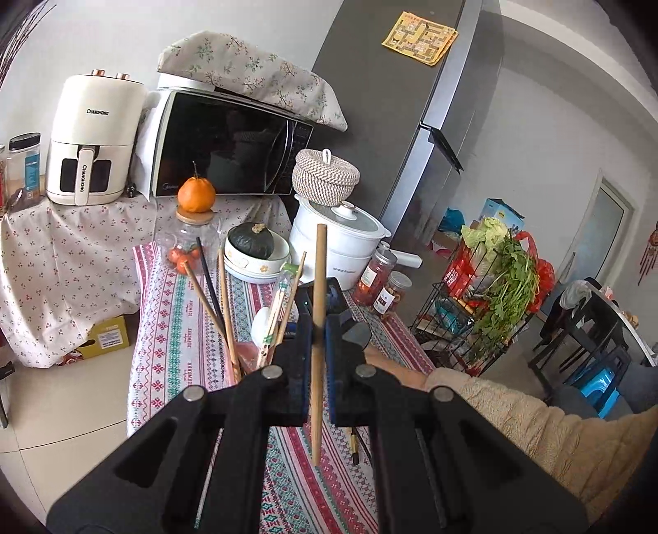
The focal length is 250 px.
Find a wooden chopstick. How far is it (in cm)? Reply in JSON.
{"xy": [320, 323], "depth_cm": 12.2}
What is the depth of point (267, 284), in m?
0.564
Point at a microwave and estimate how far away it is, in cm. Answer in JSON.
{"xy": [241, 143], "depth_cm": 56.8}
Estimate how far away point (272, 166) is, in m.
0.695
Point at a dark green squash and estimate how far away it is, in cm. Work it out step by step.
Position in the image: (250, 238)
Edge pixels: (227, 233), (273, 244)
Span in pixels = sqrt((273 - 227)^2 + (244 - 233)^2) = 47 px
Physical span ≈ 10.4 cm
Distance from the camera = focal length * physical span / span in pixels = 250 * 10.4 / 47 = 55.3 cm
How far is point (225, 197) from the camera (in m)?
0.670
